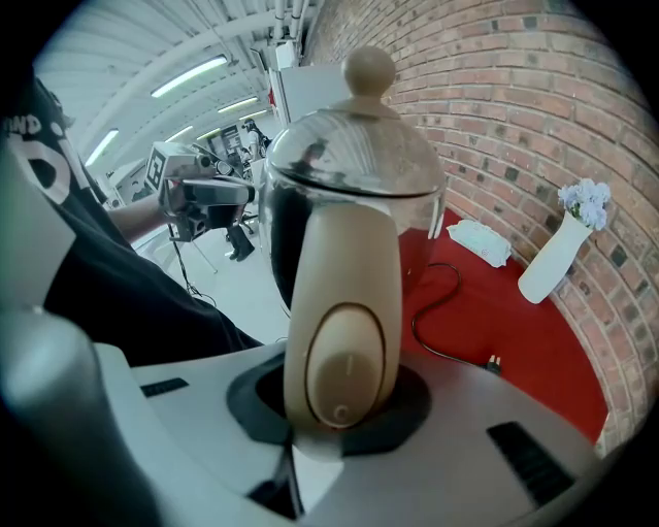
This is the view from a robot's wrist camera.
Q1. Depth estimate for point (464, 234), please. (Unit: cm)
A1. 38.5

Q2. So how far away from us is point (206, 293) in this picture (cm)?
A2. 136.6

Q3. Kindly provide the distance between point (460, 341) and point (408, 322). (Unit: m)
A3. 0.115

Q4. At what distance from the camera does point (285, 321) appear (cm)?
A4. 113.0

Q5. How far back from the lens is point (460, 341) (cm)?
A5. 23.3

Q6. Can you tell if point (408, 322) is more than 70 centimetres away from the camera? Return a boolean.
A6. False

